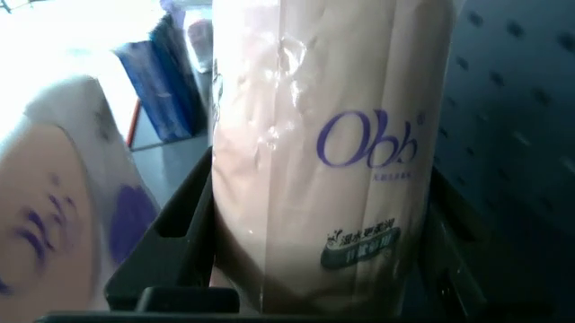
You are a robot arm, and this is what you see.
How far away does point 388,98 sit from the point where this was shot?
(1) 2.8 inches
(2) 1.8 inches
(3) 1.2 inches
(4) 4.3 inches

(1) 2.8 inches

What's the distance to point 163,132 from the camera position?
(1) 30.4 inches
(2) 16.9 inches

(2) 16.9 inches

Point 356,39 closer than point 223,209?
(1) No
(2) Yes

(2) Yes

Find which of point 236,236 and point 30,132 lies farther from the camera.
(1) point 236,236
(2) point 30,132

(2) point 30,132

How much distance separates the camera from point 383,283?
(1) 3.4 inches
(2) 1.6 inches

(1) 3.4 inches

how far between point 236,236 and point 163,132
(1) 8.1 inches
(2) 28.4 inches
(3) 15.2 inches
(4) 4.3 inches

(3) 15.2 inches

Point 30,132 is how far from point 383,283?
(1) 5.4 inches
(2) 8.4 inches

(1) 5.4 inches

